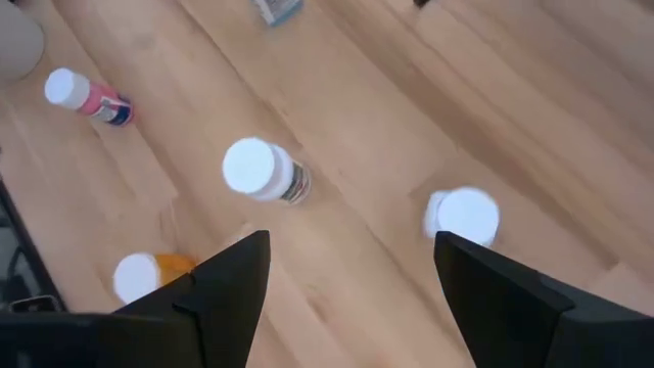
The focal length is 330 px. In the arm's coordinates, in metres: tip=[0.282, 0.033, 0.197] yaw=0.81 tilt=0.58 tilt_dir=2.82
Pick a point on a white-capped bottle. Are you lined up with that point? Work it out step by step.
White-capped bottle: at (264, 174)
Where the gripper would land: (396, 242)
Error right in the picture ≈ -0.090 m
Error up in the picture ≈ 0.050 m
Picture right, in the arm's axes = (cos(yaw), sin(yaw)) = (cos(0.81), sin(0.81)) = (0.689, 0.724)
Picture up, in the arm's axes = (-sin(yaw), cos(yaw)) = (-0.724, 0.689)
Move = error right × picture right + error up × picture up = -0.090 × (0.689, 0.724) + 0.050 × (-0.724, 0.689) = (-0.098, -0.031) m
Target = tip + move = (0.282, 0.033) + (-0.098, -0.031) = (0.184, 0.002) m
Length of the move = √((-0.098)² + (-0.031)²) = 0.103 m
Lined up (within 0.02 m)? 0.103 ≥ 0.02, so no
